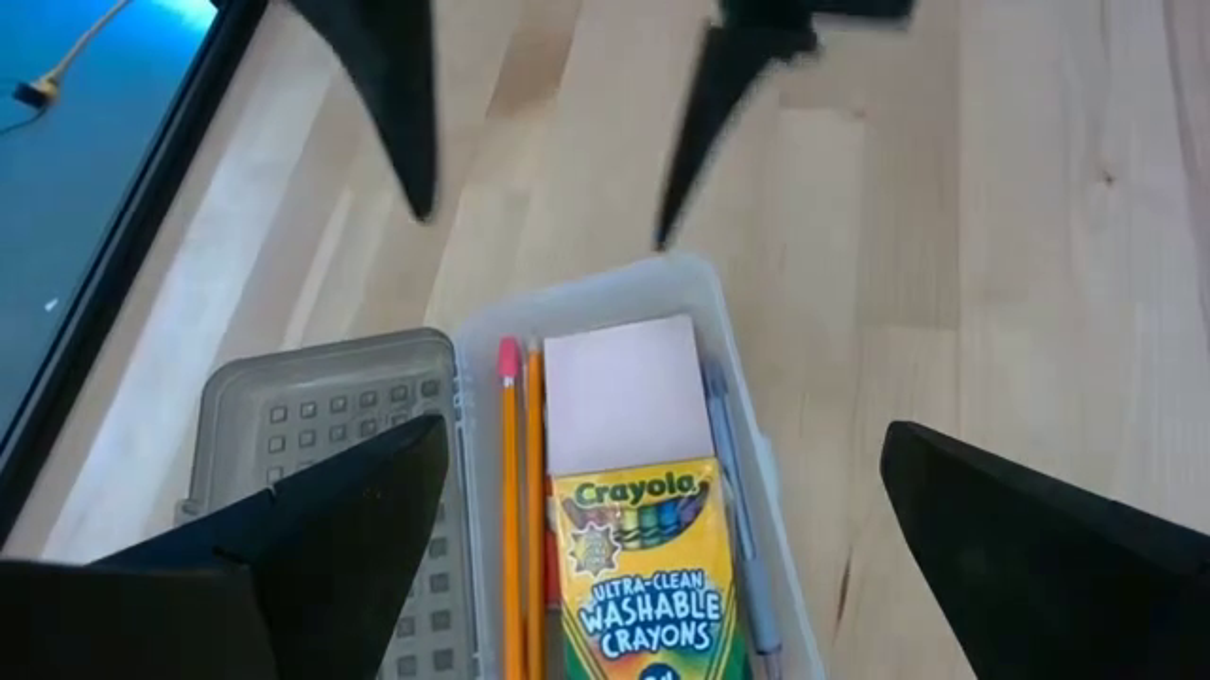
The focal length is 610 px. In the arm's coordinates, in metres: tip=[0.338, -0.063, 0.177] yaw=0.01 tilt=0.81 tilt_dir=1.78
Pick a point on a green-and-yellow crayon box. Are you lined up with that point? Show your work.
Green-and-yellow crayon box: pixel (643, 565)
Where the gripper would land if lowered vertically: (716, 553)
Gap right in the image ≈ -0.028 m
Gap up in the image ≈ -0.004 m
Image right, in the arm's axes = (cos(yaw), sin(yaw)) = (cos(0.01), sin(0.01)) = (1.000, 0.010)
Image up, in the arm's axes = (-sin(yaw), cos(yaw)) = (-0.010, 1.000)
Move = gap right · image right + gap up · image up = -0.028 · (1.000, 0.010) + (-0.004) · (-0.010, 1.000) = (-0.028, -0.004) m
Goal = tip + move = (0.338, -0.063) + (-0.028, -0.004) = (0.310, -0.067) m
Length of the move = √((-0.028)² + (-0.004)²) = 0.028 m
Lined up (within 0.02 m)? 0.028 ≥ 0.02, so no
